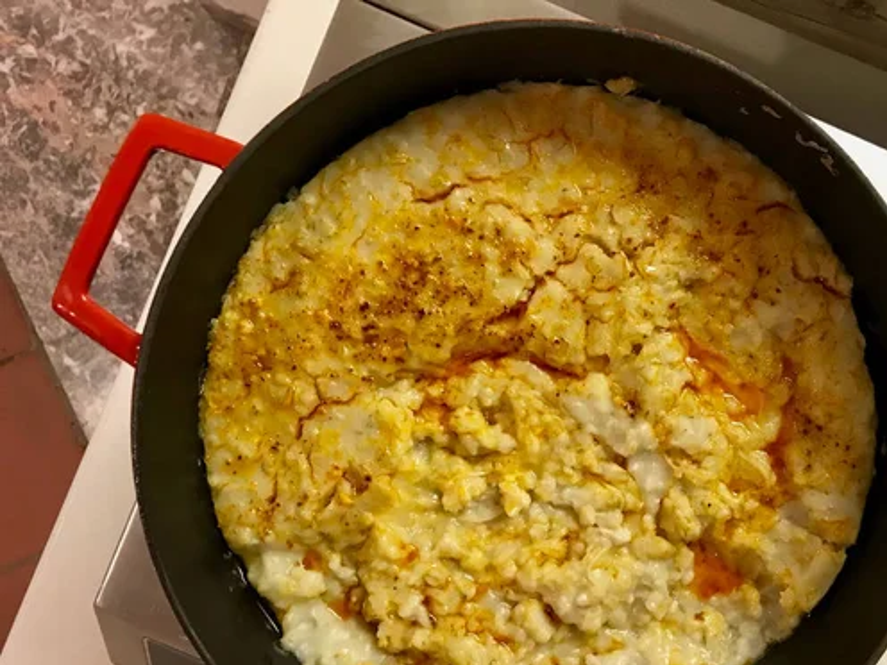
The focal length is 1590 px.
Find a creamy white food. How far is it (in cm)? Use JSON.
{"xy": [540, 417], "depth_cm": 59.4}
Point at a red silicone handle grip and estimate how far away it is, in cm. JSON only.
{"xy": [109, 218], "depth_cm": 54.5}
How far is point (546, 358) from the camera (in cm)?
59.6
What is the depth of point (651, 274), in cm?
59.7
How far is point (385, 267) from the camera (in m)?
0.588
